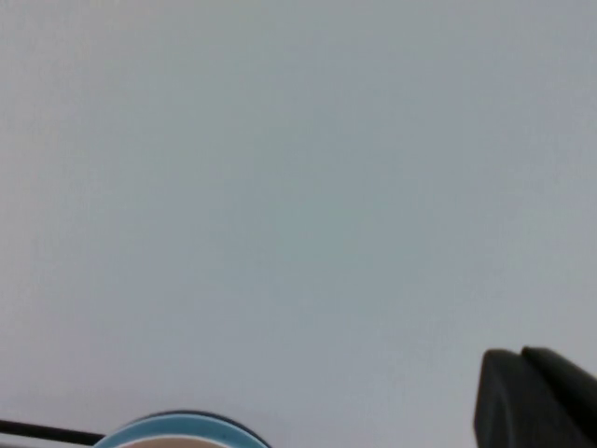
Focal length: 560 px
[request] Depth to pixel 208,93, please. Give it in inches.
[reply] 13.4
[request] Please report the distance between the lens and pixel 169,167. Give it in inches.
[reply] 13.9
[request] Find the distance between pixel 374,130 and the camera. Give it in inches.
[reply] 13.3
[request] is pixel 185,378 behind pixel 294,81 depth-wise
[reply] Yes
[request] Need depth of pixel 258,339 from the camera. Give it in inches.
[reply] 14.9
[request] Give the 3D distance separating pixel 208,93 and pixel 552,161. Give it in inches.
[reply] 8.3
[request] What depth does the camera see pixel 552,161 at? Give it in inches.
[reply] 13.3
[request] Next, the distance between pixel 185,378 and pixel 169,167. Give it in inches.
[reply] 5.7
